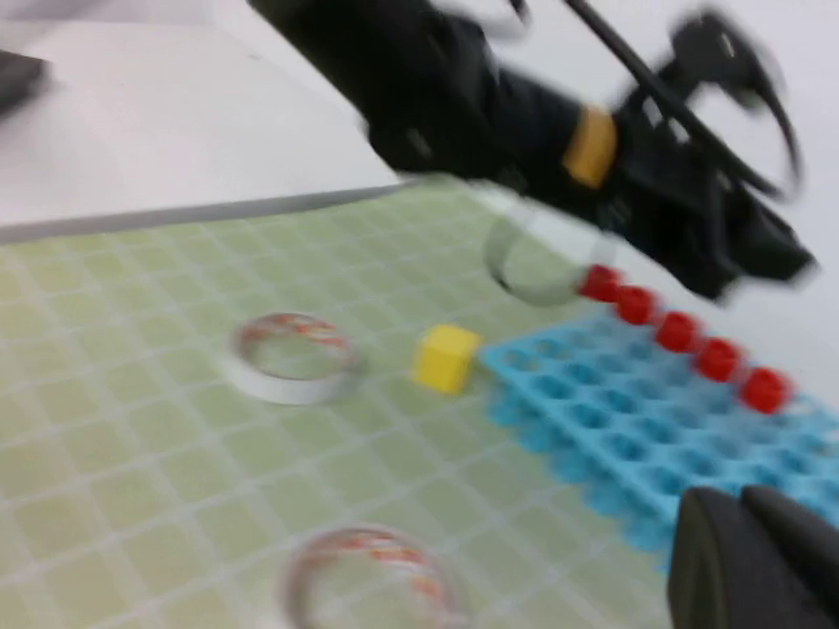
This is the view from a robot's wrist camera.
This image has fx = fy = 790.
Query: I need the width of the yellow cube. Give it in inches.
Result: 1.6
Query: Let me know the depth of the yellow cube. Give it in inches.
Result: 23.1
